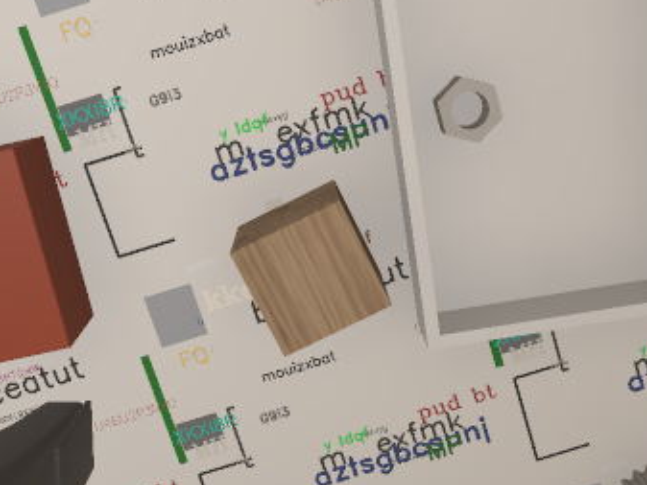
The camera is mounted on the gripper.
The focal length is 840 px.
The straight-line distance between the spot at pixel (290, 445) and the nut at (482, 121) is 7 in.
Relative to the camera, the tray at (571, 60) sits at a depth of 14 in.
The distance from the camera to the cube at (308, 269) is 13 in.
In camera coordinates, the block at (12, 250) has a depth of 13 in.
